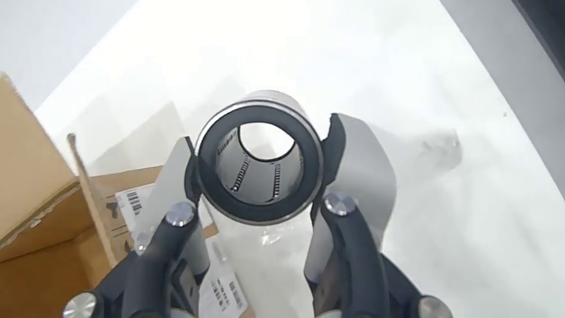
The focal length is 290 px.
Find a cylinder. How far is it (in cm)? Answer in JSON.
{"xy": [255, 187], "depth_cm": 12.3}
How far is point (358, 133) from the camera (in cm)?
10.3
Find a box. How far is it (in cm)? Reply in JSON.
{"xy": [60, 248], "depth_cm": 49.3}
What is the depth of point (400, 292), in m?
0.074
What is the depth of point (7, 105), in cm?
26.4
